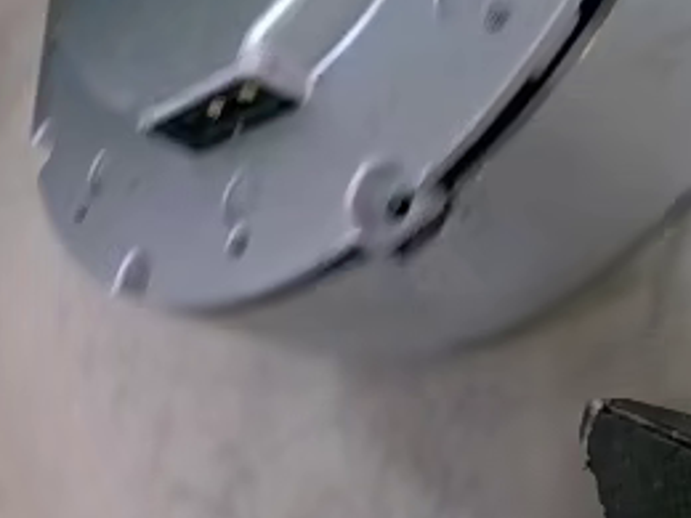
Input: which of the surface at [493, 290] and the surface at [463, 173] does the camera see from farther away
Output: The surface at [493, 290]
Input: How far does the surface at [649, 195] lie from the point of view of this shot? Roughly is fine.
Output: 12 centimetres
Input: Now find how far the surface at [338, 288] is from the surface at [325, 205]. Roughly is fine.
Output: 1 centimetre
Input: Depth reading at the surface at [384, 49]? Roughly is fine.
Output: 10 centimetres
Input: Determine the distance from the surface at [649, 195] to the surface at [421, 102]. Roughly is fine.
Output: 3 centimetres
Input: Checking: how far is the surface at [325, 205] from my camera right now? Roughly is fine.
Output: 10 centimetres
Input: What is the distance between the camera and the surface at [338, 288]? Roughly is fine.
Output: 11 centimetres
